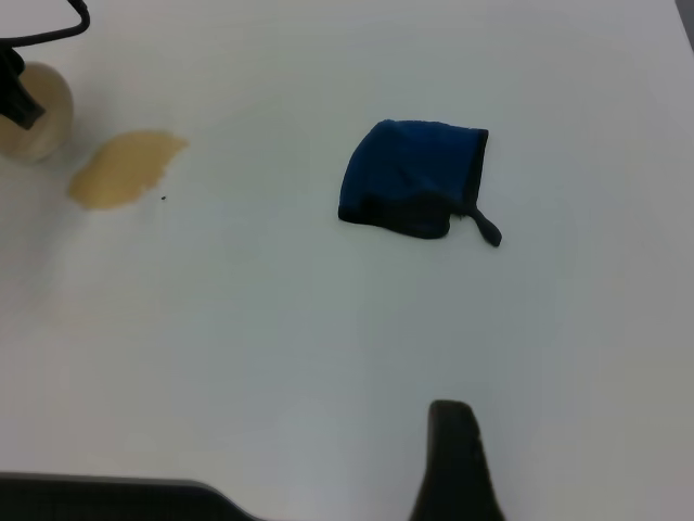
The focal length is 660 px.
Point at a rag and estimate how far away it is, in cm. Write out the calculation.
Location: (411, 178)
Endpoints: (346, 171), (479, 185)
Size in the image = √((479 − 346)² + (185 − 171)²) = 134 px
Actual size ≈ 12.2 cm
Depth = focal length × actual size ÷ size in the image = 660 × 12.2 ÷ 134 = 60.1 cm
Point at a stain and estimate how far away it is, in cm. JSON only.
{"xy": [125, 169], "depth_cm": 61.5}
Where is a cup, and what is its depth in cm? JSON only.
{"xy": [56, 106], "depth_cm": 58.3}
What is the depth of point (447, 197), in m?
0.590
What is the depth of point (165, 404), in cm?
49.2
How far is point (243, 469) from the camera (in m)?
0.466
